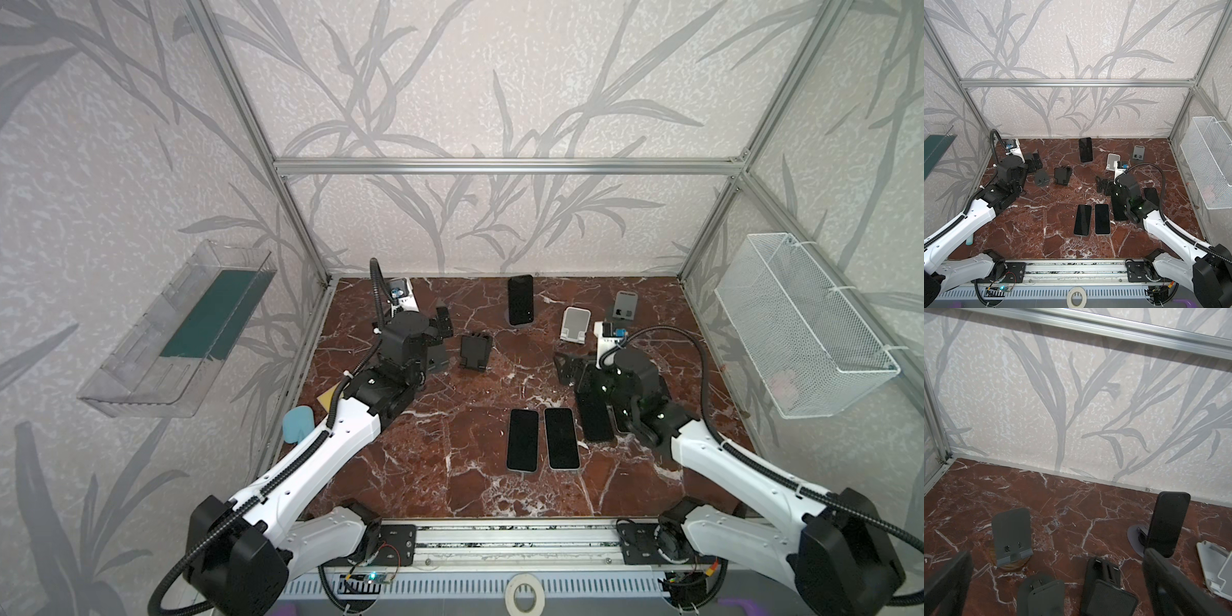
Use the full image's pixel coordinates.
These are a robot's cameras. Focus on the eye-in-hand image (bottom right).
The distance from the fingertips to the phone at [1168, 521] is 35.6 cm.
